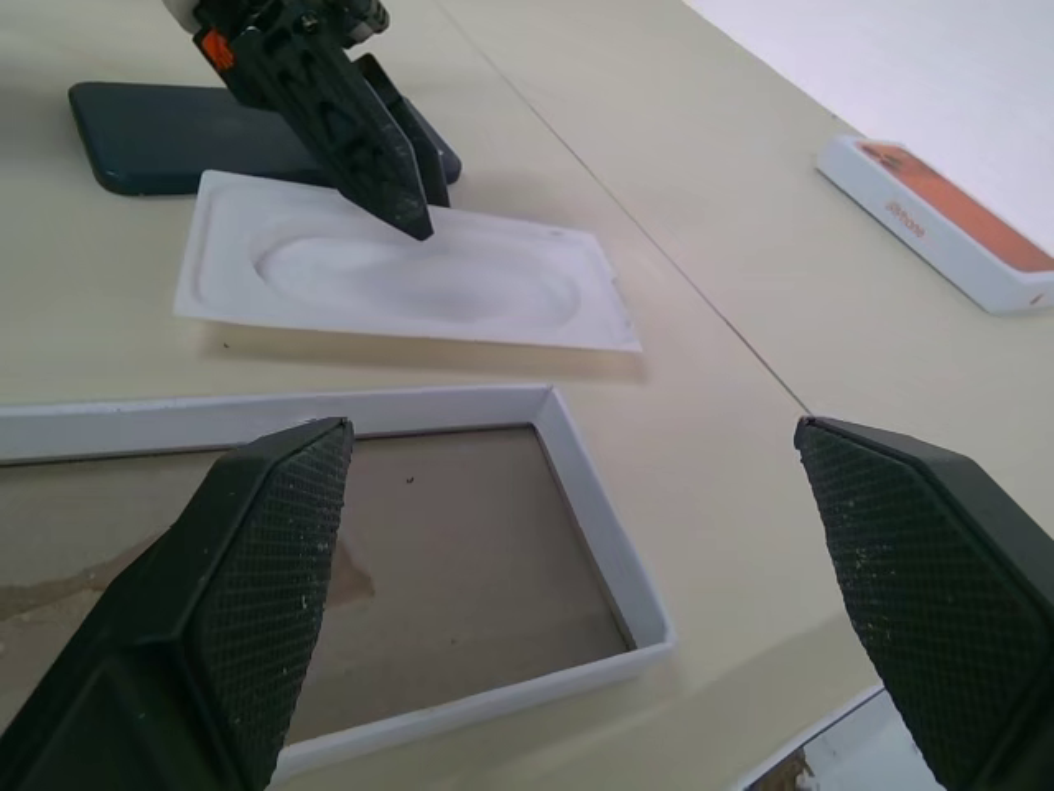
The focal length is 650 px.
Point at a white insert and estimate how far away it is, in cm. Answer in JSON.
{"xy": [284, 254], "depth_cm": 26.0}
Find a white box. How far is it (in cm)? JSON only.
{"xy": [1000, 271], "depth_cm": 43.5}
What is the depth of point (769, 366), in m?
0.32
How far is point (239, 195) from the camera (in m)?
0.26
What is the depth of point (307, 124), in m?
0.23
